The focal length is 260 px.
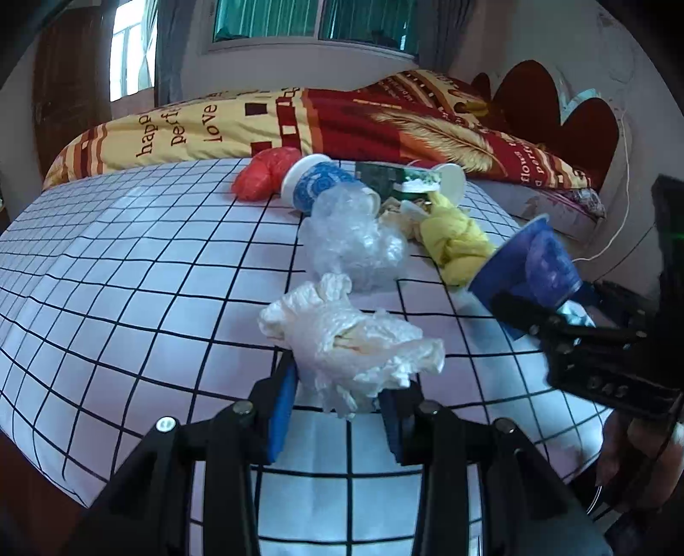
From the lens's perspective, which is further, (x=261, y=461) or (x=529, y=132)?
(x=529, y=132)

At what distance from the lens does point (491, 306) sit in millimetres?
141

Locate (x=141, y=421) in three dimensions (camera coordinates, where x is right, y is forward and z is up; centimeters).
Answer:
(-11.5, 11.0, -7.7)

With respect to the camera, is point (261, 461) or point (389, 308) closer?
point (261, 461)

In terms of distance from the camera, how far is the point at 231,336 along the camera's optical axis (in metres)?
0.165

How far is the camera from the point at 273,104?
16.46 inches

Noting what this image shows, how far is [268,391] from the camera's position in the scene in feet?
0.278

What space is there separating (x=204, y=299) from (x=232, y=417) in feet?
0.452

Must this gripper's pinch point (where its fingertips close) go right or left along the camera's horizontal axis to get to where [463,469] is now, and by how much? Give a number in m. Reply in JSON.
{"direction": "right", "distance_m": 0.032}

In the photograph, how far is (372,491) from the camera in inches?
4.06

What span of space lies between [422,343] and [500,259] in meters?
0.089

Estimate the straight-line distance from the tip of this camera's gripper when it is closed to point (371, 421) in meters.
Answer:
0.043

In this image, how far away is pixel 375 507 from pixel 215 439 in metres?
0.094

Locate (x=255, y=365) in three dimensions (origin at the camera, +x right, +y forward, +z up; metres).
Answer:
(-0.049, 0.152, -0.045)

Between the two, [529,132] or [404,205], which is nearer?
[404,205]

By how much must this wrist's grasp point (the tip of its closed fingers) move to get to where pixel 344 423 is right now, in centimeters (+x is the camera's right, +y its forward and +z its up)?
(0.6, 0.1, -3.7)

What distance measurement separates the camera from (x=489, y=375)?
0.515 ft

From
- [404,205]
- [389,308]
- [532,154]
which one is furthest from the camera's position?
[532,154]

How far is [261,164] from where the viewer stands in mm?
291

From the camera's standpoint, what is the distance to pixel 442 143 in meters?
0.464

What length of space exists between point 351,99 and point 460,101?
28.45 inches

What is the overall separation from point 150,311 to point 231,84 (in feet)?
6.574

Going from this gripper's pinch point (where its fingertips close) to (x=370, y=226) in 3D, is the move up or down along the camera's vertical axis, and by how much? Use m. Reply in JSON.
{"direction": "up", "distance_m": 0.082}

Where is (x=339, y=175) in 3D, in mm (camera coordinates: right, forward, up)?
(5, 239, 115)

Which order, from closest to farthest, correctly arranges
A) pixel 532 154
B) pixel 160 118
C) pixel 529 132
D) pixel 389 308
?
pixel 389 308
pixel 160 118
pixel 532 154
pixel 529 132

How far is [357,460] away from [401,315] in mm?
111

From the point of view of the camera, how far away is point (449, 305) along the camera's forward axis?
204 mm
